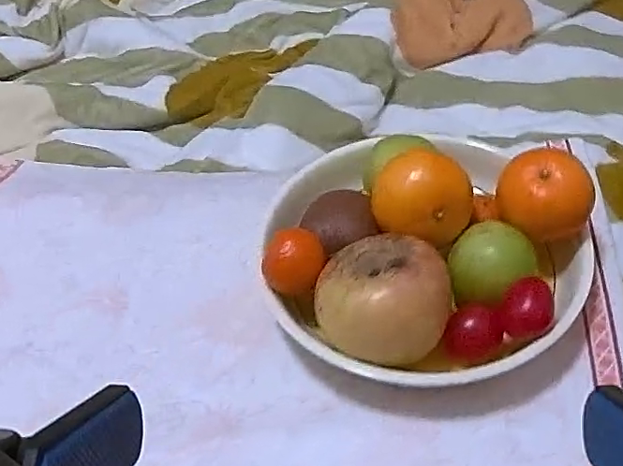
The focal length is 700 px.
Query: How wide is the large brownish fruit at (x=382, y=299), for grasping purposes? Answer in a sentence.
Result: From the image, the width of the large brownish fruit at (x=382, y=299) is estimated at 7.1 cm.
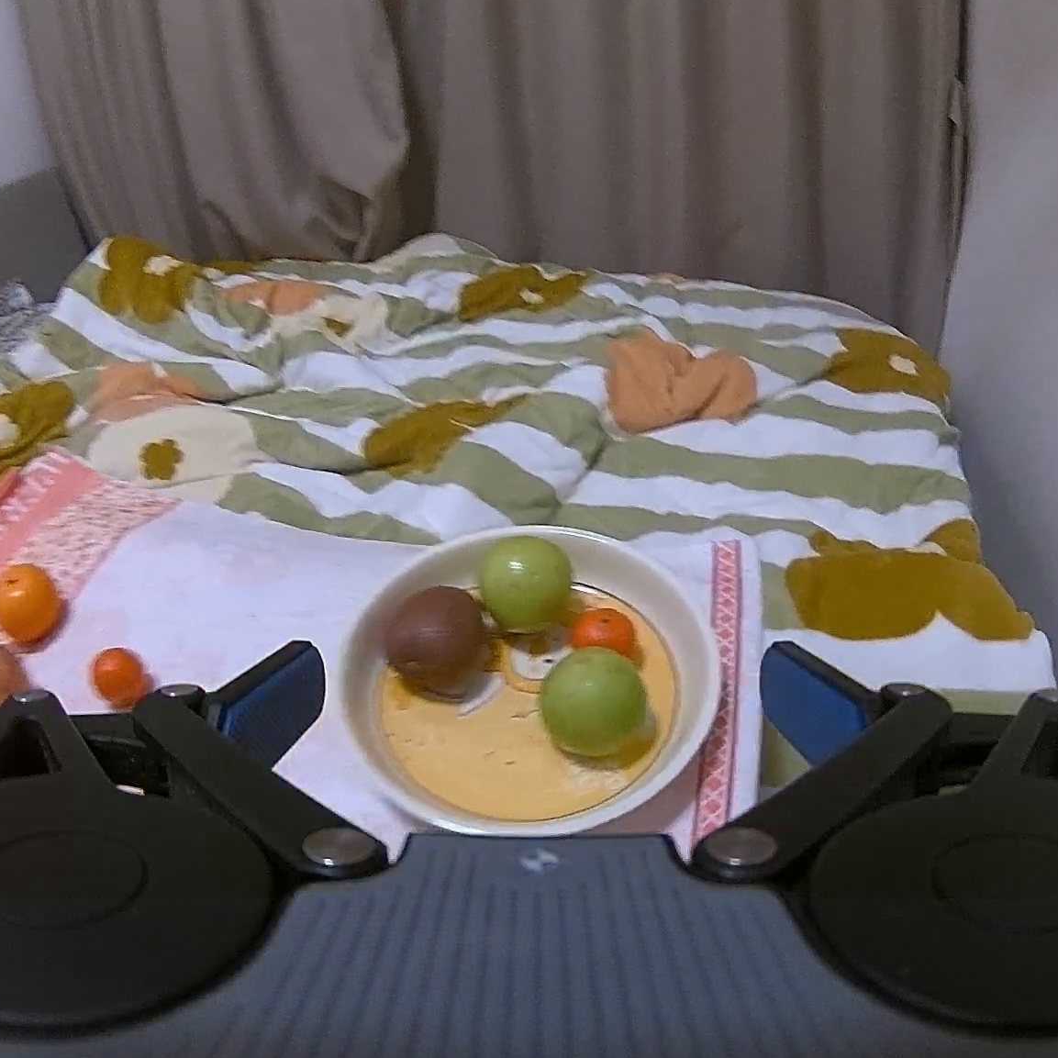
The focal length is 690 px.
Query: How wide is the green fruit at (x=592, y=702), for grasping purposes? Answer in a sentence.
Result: From the image, the width of the green fruit at (x=592, y=702) is estimated at 5.0 cm.
